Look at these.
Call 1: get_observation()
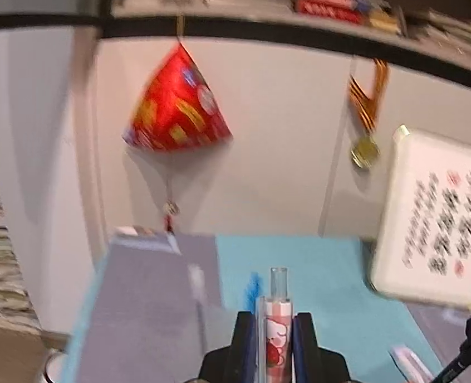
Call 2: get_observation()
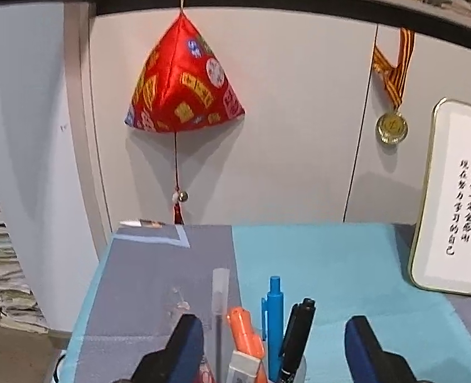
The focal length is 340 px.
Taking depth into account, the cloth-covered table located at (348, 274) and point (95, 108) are 53 cm apart.
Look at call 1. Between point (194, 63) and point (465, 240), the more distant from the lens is point (194, 63).
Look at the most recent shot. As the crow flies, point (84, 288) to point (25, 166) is 32 cm.
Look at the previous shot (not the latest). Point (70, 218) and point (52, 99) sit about 26 cm from each other.
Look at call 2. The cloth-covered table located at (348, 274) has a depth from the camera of 39 cm.
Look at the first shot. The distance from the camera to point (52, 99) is 58 cm.
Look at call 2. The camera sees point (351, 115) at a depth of 62 cm.
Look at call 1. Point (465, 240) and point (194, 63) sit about 54 cm from each other.
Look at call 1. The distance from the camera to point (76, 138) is 63 cm.
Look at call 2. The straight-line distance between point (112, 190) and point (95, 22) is 34 cm.
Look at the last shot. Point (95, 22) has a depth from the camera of 53 cm.
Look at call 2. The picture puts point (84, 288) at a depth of 73 cm.
